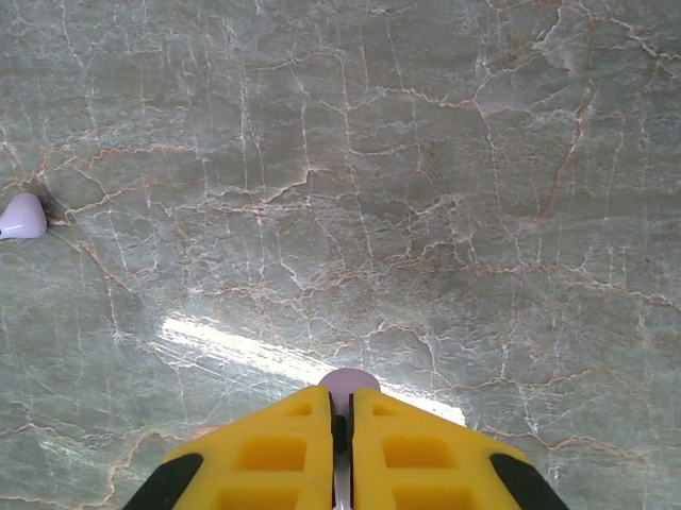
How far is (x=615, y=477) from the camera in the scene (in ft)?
0.466

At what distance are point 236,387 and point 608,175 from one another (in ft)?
0.481

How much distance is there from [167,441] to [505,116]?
0.571ft

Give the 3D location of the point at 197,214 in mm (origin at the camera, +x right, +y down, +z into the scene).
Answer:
(-53, -13, 148)

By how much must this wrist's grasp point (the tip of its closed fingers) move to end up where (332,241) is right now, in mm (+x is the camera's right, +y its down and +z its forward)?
(-5, -39, 50)

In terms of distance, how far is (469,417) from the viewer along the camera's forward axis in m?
0.146

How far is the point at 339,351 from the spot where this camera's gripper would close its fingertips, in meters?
0.056

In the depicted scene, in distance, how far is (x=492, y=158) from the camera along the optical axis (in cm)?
13.1

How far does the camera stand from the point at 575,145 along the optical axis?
0.127 metres

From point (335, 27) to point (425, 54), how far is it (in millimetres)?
30

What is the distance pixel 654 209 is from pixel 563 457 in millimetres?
89

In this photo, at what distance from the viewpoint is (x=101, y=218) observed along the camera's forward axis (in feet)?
0.506

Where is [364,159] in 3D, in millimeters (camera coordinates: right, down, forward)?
(6, -30, 137)

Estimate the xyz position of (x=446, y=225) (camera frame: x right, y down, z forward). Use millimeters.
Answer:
(33, -8, 137)

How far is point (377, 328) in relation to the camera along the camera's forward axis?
14.6cm

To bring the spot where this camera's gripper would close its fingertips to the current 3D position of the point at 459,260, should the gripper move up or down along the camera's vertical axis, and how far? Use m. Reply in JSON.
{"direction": "up", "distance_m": 0.032}

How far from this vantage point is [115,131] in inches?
5.82

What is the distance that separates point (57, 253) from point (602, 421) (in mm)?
207

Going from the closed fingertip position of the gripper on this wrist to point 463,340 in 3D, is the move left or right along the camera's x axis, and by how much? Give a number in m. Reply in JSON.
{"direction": "right", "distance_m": 0.040}

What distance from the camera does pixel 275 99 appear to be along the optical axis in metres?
0.138

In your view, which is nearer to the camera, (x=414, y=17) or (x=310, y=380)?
(x=414, y=17)

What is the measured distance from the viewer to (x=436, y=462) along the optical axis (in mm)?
70

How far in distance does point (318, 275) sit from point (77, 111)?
0.106 metres
